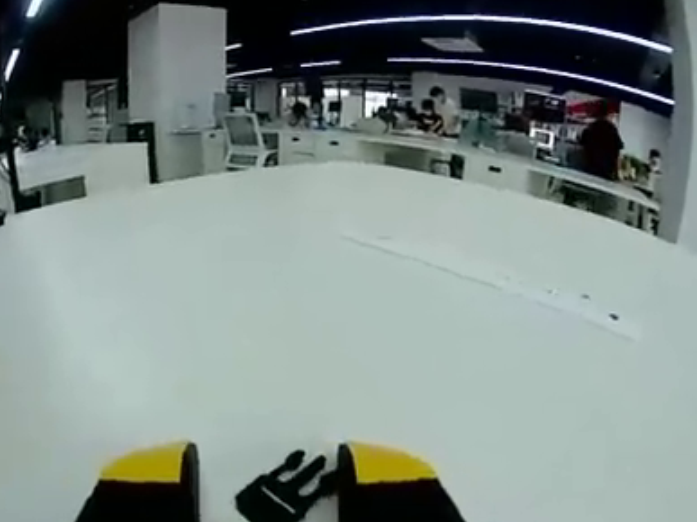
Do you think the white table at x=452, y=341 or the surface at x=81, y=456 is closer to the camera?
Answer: The surface at x=81, y=456.
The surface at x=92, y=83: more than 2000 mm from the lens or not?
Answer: Yes.
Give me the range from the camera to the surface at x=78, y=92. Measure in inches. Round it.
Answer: Roughly 167 in.
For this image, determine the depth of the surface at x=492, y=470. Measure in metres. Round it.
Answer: Roughly 0.12 m.
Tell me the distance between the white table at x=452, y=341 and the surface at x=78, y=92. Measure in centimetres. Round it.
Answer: Roughly 622 cm.
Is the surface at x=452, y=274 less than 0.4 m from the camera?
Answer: Yes.
